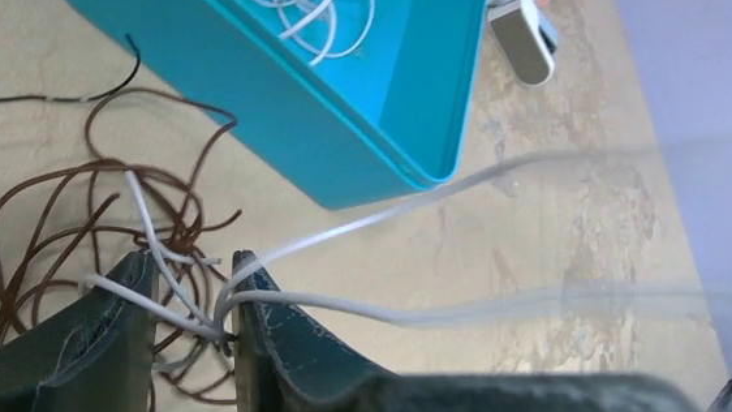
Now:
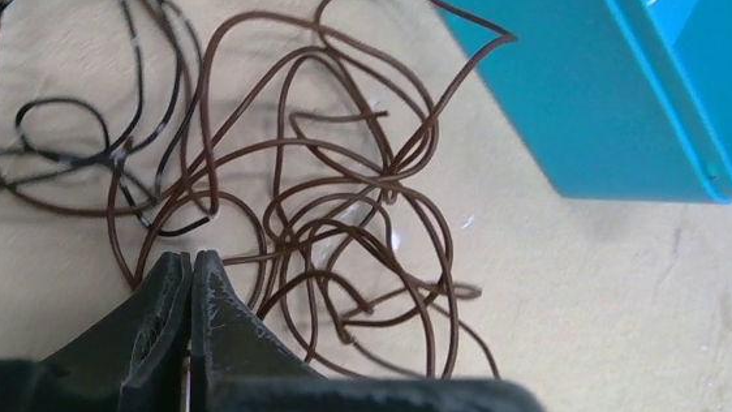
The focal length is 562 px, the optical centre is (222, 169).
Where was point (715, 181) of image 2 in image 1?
[412, 176]
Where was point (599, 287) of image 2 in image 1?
[384, 275]
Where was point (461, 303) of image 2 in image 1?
hidden
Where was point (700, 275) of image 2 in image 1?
[470, 240]
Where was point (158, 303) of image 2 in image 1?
on the gripper
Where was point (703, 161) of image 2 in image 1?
[398, 163]
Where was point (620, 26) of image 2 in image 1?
[297, 80]
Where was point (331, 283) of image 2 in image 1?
hidden
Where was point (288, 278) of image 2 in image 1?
hidden
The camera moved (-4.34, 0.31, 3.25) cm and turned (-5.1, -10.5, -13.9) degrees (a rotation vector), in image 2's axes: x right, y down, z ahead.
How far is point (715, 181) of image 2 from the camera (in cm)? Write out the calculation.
Match in image 1: (412, 176)
Lens distortion: too large to triangulate
Depth ≈ 18.3 cm
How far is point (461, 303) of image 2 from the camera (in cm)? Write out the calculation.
Match in image 1: hidden, so can't triangulate
Depth ≈ 20.6 cm
